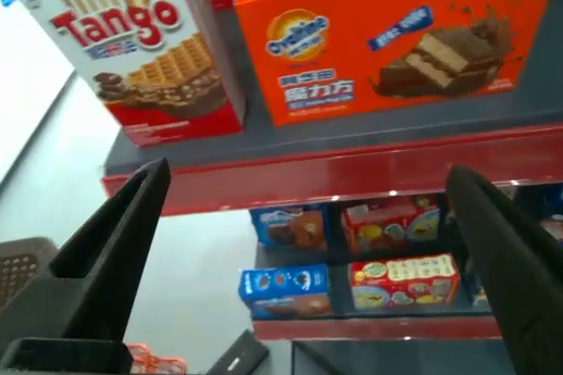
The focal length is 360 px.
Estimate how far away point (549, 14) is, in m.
0.277
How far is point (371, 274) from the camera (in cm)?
50.3
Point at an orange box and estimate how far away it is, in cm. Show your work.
Pixel: (355, 54)
Edge pixels: (252, 60), (524, 60)
Size in the image = 524 - 252 = 272 px
True size ≈ 16.6 cm
Depth = focal length · true size / size in the image = 360 · 16.6 / 272 = 22.0 cm
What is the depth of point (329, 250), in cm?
62.1
